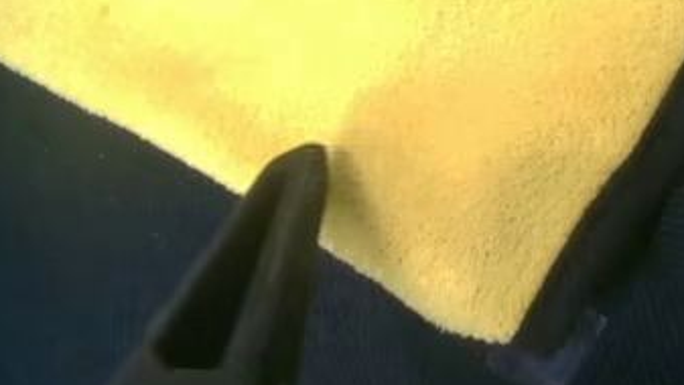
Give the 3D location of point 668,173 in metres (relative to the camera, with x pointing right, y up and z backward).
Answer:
(0.059, 0.003, -0.112)

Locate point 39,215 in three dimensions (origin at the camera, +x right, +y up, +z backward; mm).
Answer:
(-74, -6, -174)

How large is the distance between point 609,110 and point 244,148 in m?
0.07

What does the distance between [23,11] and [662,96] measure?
0.13 meters

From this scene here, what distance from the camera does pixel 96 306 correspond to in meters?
0.18

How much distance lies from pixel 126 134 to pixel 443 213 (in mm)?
76

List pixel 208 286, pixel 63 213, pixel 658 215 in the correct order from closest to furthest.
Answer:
pixel 208 286 < pixel 658 215 < pixel 63 213

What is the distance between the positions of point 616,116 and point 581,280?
3.3 cm

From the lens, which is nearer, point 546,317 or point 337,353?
point 546,317

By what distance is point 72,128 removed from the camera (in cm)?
16.2

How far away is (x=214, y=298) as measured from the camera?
0.09 m

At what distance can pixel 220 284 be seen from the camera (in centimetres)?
9.4

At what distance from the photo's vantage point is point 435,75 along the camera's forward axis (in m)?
0.12

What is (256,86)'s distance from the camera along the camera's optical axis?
140 mm

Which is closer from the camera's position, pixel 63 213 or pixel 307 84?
pixel 307 84

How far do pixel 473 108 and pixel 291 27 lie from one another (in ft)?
0.13

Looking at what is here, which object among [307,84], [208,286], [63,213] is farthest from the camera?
[63,213]

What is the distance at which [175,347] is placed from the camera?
85 mm

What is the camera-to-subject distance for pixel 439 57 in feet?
0.40

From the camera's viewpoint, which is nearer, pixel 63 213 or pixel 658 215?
pixel 658 215

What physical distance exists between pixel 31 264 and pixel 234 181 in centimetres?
6.9

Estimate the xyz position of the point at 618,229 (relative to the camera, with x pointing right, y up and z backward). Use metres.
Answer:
(0.052, -0.007, -0.118)

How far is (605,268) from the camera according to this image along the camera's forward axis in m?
0.12
